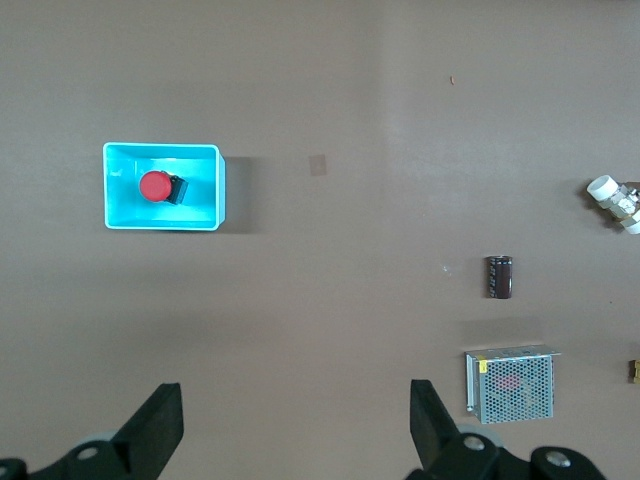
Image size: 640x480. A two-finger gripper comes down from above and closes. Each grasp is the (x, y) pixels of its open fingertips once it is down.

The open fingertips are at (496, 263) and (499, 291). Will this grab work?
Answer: No

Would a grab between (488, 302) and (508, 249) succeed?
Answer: Yes

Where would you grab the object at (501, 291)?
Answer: [[483, 276], [513, 276]]

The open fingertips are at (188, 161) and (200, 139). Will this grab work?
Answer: Yes

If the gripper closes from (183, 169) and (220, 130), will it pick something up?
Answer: Yes

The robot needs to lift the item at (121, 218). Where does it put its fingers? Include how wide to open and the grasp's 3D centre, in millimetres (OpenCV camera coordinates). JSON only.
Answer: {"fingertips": [[170, 139], [170, 160]], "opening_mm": 28, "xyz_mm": [-204, -126, 516]}

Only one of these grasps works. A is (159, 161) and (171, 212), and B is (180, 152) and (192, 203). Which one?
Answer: A

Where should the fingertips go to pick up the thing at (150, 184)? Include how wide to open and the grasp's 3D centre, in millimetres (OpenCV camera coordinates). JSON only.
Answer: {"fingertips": [[160, 210], [166, 164]], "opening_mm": 60, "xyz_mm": [-210, -75, 509]}

